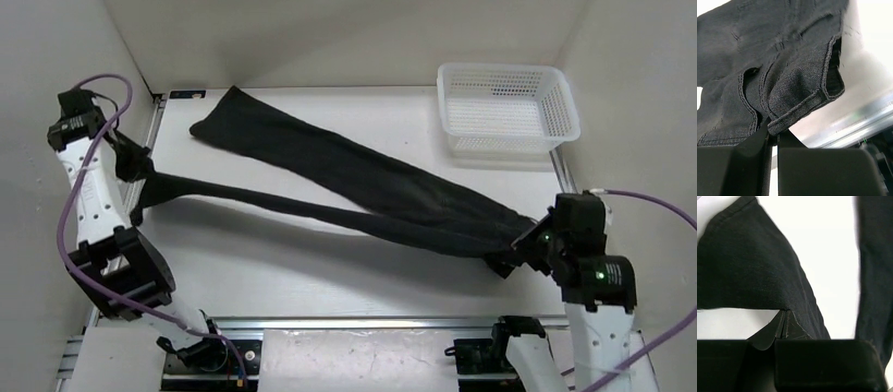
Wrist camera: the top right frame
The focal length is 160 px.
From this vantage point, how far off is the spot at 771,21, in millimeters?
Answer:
~324 mm
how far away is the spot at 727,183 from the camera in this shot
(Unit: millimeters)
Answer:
~30 mm
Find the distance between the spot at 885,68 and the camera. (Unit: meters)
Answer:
~0.280 m
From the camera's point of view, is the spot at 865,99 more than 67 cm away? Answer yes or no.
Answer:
No
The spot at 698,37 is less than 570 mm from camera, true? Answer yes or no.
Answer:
Yes
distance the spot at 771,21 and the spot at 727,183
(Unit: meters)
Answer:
~0.344 m
